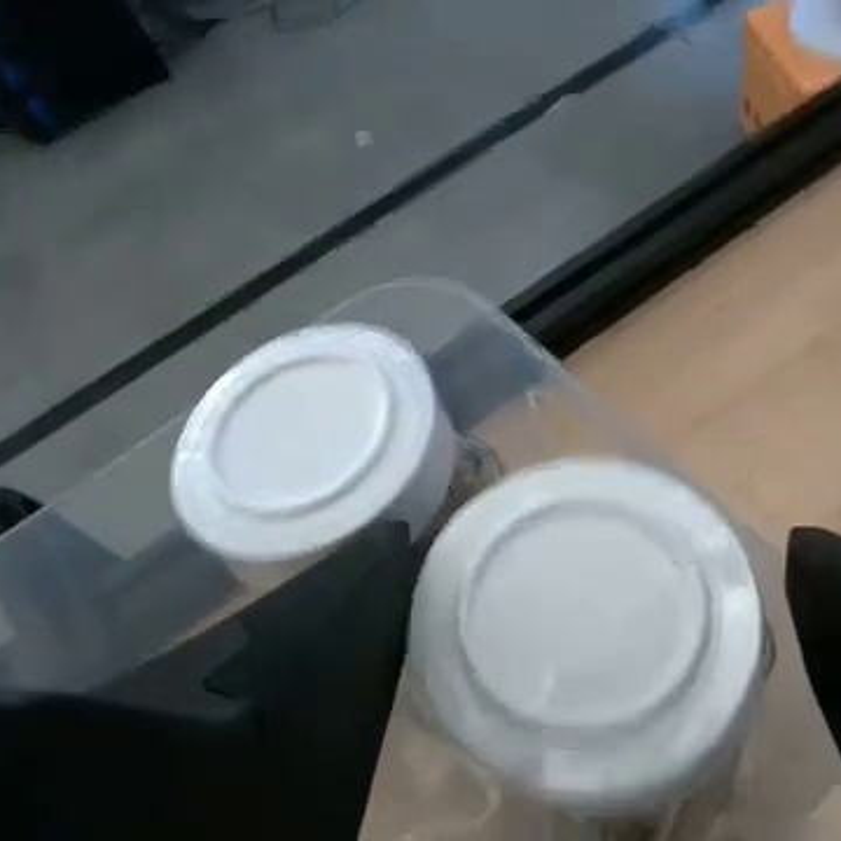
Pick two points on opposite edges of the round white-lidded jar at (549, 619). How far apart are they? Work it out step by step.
Real size ≈ 4.3 cm
Endpoints: (422, 577), (755, 688)
Apparent size = √((755 − 422)² + (688 − 577)²) = 351 px
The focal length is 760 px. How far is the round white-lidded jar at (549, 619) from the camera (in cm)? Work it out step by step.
Depth = focal length × real size / apparent size = 760 × 4.3 / 351 = 9.3 cm
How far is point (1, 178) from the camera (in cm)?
221.3
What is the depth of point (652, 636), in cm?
8.8
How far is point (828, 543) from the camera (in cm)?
9.7
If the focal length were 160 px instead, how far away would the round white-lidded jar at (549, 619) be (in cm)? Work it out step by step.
Depth = focal length × real size / apparent size = 160 × 4.3 / 351 = 2.0 cm
